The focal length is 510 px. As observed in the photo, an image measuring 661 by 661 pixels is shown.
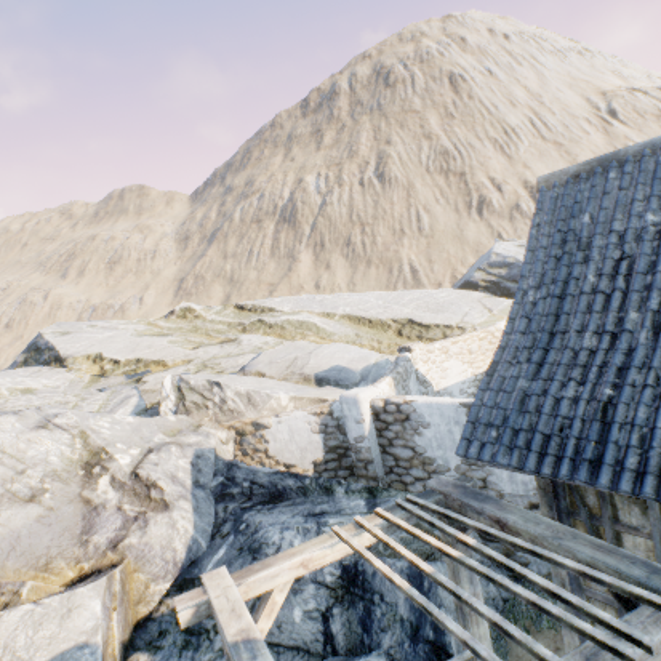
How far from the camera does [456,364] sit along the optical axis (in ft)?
58.6

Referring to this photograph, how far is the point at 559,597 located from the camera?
3.70 metres

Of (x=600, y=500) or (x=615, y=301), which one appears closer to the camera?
(x=600, y=500)

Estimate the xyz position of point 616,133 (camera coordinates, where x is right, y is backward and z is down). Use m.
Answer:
(34.96, -63.62, -23.92)

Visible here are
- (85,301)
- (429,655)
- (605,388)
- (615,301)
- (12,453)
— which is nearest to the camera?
(605,388)

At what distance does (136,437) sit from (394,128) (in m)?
72.2

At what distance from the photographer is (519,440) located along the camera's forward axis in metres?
5.27

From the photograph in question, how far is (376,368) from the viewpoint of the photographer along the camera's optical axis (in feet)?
52.3

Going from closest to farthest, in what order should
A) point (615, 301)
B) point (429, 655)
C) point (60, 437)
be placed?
1. point (615, 301)
2. point (429, 655)
3. point (60, 437)

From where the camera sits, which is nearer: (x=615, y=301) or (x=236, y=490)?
(x=615, y=301)

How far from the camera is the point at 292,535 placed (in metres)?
8.35

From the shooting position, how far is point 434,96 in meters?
76.3

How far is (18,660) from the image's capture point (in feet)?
21.9

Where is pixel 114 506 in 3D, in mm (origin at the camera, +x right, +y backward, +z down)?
(-3970, -9275, 3245)

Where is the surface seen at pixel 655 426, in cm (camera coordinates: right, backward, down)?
(278, -435, 83)

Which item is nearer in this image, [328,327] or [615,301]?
[615,301]

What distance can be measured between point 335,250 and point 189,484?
177 ft

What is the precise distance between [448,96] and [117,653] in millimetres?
80218

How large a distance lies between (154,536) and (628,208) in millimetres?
8654

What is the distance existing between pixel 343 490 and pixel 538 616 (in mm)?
3810

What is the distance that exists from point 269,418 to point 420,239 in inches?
1928

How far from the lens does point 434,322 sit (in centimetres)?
2210

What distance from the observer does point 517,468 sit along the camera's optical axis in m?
5.18
